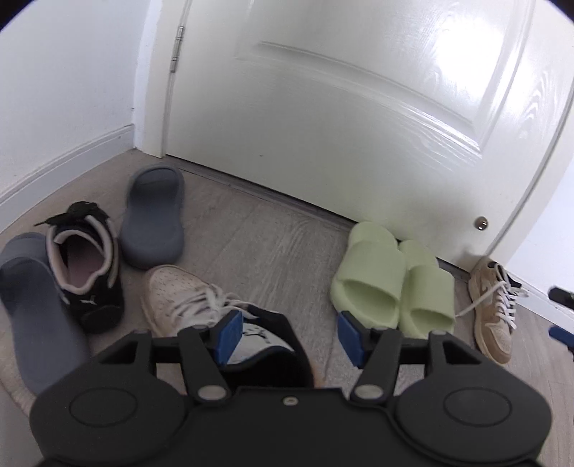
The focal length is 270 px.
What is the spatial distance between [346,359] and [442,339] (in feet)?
0.854

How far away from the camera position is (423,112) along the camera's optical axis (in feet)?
1.256

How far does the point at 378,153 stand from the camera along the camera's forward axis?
456 millimetres

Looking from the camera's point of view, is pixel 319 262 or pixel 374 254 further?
pixel 319 262

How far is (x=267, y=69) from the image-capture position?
40.9 centimetres

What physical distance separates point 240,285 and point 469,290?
1.642 feet

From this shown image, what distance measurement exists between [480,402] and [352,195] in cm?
50.2

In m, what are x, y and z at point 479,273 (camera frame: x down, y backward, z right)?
(0.055, -0.484, 0.423)

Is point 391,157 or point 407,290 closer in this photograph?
point 407,290

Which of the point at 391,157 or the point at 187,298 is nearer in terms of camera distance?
the point at 187,298

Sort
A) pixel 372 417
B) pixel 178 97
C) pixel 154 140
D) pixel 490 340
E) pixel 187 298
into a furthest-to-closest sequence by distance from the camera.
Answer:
1. pixel 154 140
2. pixel 178 97
3. pixel 490 340
4. pixel 187 298
5. pixel 372 417

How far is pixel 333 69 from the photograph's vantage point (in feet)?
1.254

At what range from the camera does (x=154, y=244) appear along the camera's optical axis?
0.337m

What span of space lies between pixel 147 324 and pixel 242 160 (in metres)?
0.391

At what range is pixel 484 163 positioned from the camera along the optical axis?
1.294 feet

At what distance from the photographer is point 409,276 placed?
41.5 cm

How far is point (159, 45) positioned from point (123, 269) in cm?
48.5

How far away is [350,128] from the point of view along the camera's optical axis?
1.454 ft

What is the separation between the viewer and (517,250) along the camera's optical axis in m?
0.462

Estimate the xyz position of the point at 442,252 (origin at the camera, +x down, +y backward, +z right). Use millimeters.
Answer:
(8, -533, 346)

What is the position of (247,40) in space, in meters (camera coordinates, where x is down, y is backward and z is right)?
(-0.390, -0.377, -0.081)

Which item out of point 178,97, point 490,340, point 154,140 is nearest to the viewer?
point 490,340

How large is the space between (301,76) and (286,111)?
76 mm
